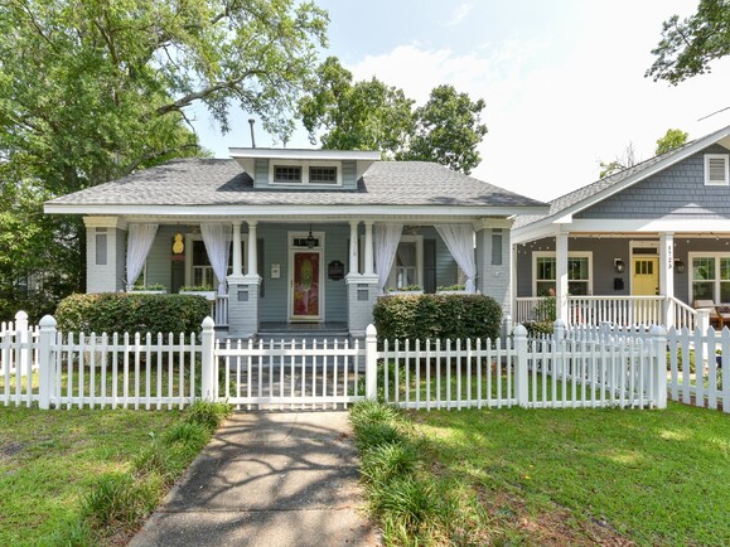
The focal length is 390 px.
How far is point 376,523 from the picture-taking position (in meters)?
3.01

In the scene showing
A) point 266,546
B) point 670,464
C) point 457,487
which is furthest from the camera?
point 670,464

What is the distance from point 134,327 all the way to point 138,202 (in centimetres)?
298

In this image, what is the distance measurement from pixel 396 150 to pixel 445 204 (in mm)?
17026

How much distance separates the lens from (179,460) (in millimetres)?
3864

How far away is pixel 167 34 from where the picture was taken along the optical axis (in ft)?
47.3

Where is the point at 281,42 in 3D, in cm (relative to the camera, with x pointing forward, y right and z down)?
(1651, -356, -989)

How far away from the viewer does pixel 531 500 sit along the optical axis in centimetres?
330

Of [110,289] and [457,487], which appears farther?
[110,289]

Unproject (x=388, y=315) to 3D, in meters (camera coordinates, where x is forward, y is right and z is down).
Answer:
(8.37, 0.51, 0.91)

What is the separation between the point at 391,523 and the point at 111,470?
9.31 feet

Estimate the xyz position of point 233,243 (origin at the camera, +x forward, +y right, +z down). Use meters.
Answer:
(9.62, -3.28, -0.74)

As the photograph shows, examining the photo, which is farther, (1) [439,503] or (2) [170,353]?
(2) [170,353]

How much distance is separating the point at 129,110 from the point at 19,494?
42.8 ft

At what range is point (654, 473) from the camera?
385cm

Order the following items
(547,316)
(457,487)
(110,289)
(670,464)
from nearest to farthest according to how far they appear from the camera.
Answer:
(457,487)
(670,464)
(110,289)
(547,316)

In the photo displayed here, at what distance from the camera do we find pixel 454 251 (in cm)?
1019

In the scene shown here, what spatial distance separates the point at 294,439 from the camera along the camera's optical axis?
4.70 meters

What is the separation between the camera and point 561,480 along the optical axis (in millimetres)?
3650

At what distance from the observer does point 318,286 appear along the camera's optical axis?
38.8 feet

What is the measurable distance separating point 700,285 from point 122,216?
17963 millimetres

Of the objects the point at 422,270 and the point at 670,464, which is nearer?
the point at 670,464

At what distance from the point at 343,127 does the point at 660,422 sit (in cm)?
2068
